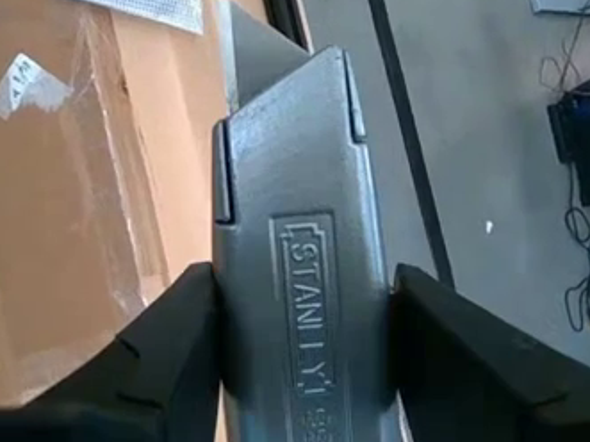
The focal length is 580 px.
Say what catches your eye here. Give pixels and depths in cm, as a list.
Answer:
- grey metal utility knife (296, 246): 9.1 cm

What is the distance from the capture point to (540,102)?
224.8 centimetres

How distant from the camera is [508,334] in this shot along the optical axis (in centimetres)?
7.9

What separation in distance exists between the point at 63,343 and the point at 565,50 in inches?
99.51

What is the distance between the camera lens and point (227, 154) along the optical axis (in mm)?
94

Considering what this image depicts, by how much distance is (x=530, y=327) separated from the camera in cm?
201.3

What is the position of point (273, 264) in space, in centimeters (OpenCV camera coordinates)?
(-0.4, 0.7, 9.1)

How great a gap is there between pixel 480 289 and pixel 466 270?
0.087 m

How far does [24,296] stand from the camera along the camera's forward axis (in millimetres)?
338

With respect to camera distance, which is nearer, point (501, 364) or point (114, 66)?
point (501, 364)

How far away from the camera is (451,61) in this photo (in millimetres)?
1955

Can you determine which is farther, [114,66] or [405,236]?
[405,236]

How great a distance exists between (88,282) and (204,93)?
0.168 meters

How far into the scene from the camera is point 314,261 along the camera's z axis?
91 millimetres

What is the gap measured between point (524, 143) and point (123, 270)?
6.642 feet

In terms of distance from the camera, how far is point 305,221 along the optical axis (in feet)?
0.300

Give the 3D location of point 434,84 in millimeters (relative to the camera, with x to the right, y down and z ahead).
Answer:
(446, -443, 1882)
